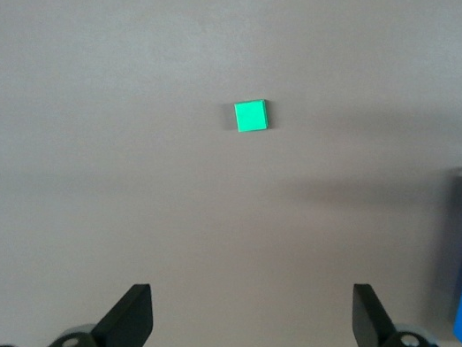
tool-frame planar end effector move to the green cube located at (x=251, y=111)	0.02 metres left; 0.12 metres up
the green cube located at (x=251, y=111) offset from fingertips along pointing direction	0.26 metres
